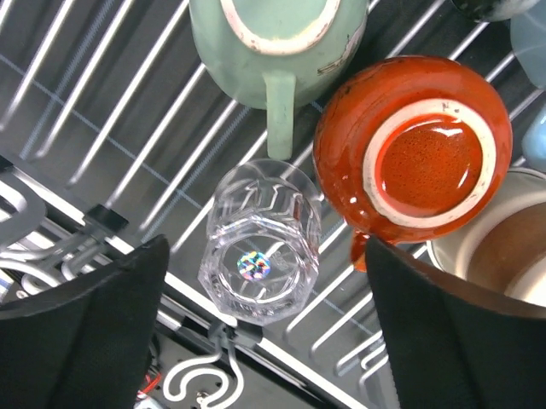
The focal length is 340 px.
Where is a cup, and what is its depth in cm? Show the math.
Position in the image: (258, 272)
Opposite edges: (206, 232), (317, 250)
Span in pixels = √((317 − 206)² + (250 − 232)²) = 112 px
Physical span ≈ 4.7 cm
Distance from the camera = focal length × physical span ÷ span in pixels = 340 × 4.7 ÷ 112 = 14.3 cm
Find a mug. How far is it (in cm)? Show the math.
Position in the image: (412, 149)
Opposite edges: (322, 188), (504, 107)
Span in pixels = √((504 − 322)² + (188 − 107)²) = 199 px
Physical span ≈ 7.7 cm
Distance from the camera = focal length × physical span ÷ span in pixels = 340 × 7.7 ÷ 199 = 13.2 cm
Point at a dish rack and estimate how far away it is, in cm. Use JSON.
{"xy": [118, 121], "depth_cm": 22.7}
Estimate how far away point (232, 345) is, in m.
0.210
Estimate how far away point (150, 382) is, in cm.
29.9
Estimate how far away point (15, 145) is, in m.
0.236
